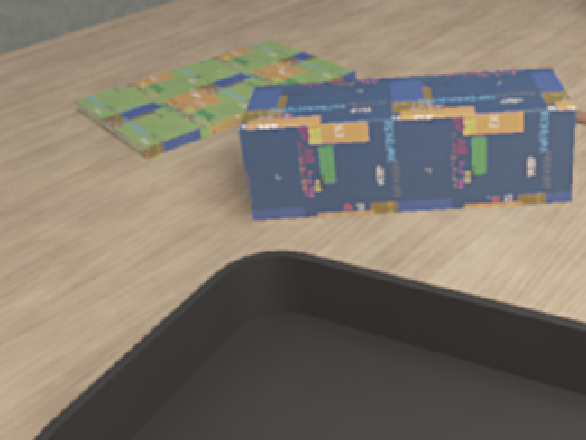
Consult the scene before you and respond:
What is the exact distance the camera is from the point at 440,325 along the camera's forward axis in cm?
35.6

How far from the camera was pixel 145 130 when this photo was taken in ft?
2.028

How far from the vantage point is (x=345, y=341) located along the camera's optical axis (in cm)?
38.2

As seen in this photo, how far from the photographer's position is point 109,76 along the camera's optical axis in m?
0.767

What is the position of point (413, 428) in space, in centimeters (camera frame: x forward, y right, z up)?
(33.0, 5.3, -8.9)

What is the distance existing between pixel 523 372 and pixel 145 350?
169mm

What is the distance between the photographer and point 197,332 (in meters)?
0.374

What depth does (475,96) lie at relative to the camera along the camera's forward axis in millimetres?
460

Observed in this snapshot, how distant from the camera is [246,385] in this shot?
36.8cm

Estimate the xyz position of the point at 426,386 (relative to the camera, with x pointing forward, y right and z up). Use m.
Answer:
(0.349, 0.062, -0.076)

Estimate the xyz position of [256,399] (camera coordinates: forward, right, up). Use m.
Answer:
(0.359, -0.015, -0.081)

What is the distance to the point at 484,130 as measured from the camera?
444mm

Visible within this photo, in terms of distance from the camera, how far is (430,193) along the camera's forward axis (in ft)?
1.547
